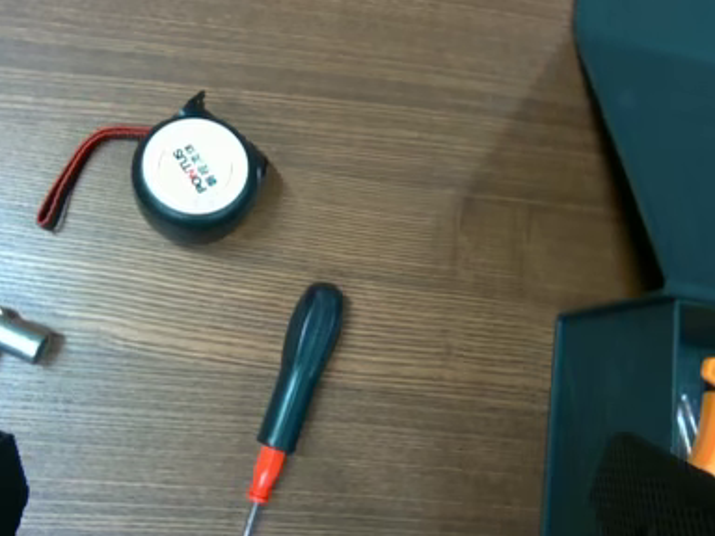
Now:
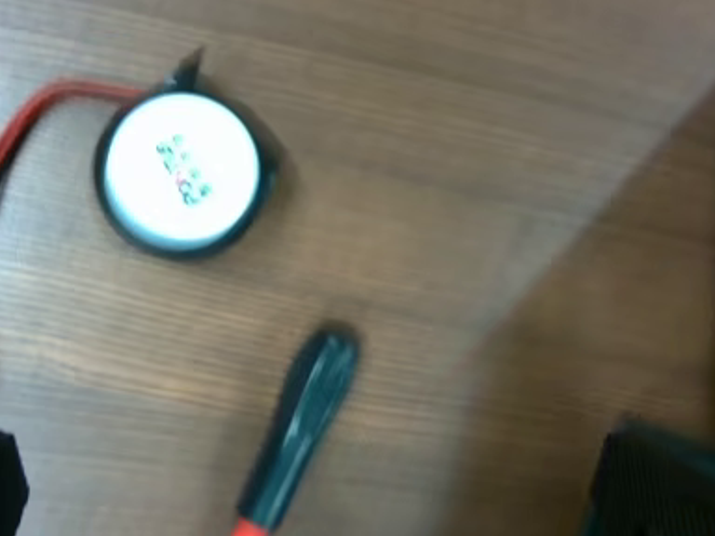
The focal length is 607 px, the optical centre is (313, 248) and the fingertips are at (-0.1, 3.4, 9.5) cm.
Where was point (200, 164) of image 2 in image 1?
[206, 163]
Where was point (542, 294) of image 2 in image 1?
[486, 257]
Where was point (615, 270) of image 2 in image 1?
[543, 234]
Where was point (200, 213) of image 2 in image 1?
[209, 196]
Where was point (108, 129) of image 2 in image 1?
[140, 145]
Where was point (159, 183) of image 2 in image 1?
[178, 178]
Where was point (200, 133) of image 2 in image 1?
[204, 142]
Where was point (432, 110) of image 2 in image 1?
[380, 126]
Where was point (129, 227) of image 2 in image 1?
[159, 209]
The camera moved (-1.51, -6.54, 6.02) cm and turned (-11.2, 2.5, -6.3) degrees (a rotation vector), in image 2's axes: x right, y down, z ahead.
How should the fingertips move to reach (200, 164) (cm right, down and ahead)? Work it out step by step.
Match in image 1: (206, 163)
Lens distortion: small
Corrected for the turn = (206, 163) rotated by (11.2, -2.5, 6.3) degrees = (190, 22)
Disparity in y = 22 - 164 = -142 px
Pixels from centre = 22 - 248 = -226 px
Depth = (focal length · move down - pixels from centre · move ahead) / disparity = (607 · (-6.54) - (-226) · 6.02) / (-142) = (-3969.78 - (-1360.52)) / (-142) = -2609.26 / (-142) = 18.4 cm
Right of the camera = (x - centre x) · depth / focal length = (200 - 313) · 18.4 / 607 = -3.4 cm
Down from the camera = (y - centre y) · depth / focal length = (164 - 248) · 18.4 / 607 = -2.5 cm
Offset = (right, down, depth) - fingertips = (-3.4, -2.5, 18.4) - (-0.1, 3.4, 9.5) = (-3.3, -5.9, 8.9) cm
Is that point where the fingertips would close? no
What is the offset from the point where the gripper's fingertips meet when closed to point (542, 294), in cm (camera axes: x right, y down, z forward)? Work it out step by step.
Match in image 1: (486, 257)
Lens distortion: small
Corrected for the turn = (486, 257) rotated by (11.2, -2.5, 6.3) degrees = (464, 156)
Disparity in y = 156 - 294 = -138 px
Pixels from centre = 156 - 248 = -92 px
Depth = (focal length · move down - pixels from centre · move ahead) / disparity = (607 · (-6.54) - (-92) · 6.02) / (-138) = (-3969.78 - (-553.84)) / (-138) = -3415.94 / (-138) = 24.8 cm
Right of the camera = (x - centre x) · depth / focal length = (542 - 313) · 24.8 / 607 = 9.4 cm
Down from the camera = (y - centre y) · depth / focal length = (294 - 248) · 24.8 / 607 = 1.9 cm
Offset = (right, down, depth) - fingertips = (9.4, 1.9, 24.8) - (-0.1, 3.4, 9.5) = (9.5, -1.5, 15.3) cm
Is that point where the fingertips would close? no
